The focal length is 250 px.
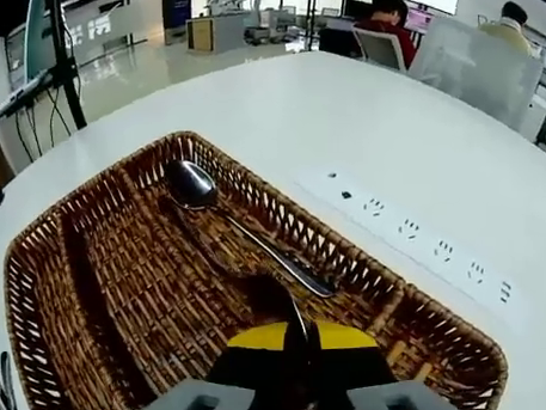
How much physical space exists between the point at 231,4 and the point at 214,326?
5654 mm

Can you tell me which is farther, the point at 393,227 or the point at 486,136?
the point at 486,136

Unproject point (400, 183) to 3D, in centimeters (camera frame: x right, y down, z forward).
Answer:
(14.7, -2.5, 26.4)

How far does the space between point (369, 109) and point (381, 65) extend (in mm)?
1232

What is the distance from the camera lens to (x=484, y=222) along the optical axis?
0.219 meters

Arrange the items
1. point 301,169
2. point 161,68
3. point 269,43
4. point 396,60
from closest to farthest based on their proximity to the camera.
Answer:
point 301,169 < point 396,60 < point 161,68 < point 269,43

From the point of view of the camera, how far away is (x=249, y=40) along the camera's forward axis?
13.520ft

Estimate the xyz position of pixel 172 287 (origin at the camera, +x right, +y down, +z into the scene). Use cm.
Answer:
(-7.9, 6.3, 17.8)

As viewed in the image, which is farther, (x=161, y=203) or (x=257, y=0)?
(x=257, y=0)

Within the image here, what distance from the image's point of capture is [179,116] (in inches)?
15.32

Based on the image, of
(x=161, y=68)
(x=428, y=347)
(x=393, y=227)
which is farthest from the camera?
(x=161, y=68)

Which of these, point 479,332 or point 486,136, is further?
point 486,136

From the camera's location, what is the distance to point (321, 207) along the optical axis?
0.784 ft

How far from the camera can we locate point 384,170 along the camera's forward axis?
0.281 m

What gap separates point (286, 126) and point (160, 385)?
0.340 m

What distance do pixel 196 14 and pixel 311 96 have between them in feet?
19.470

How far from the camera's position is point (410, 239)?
8.22 inches

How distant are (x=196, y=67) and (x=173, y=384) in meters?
3.954

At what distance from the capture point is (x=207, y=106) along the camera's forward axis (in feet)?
1.342

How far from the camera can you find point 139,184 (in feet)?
0.809

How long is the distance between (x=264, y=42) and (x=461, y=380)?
5308 mm

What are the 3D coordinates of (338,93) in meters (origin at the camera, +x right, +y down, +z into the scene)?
(0.126, -0.221, 0.453)

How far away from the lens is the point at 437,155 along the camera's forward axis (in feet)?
1.012
